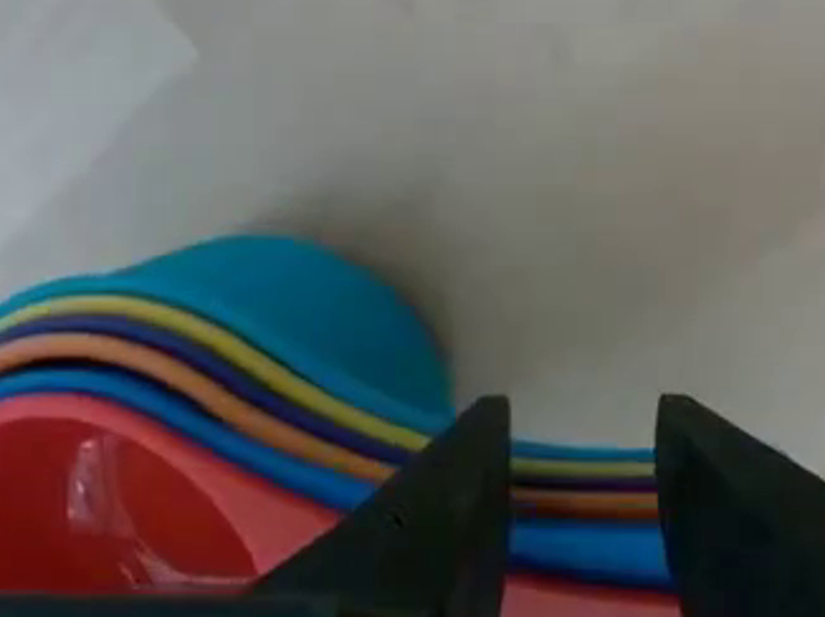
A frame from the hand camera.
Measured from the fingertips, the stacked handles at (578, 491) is 8 mm away.
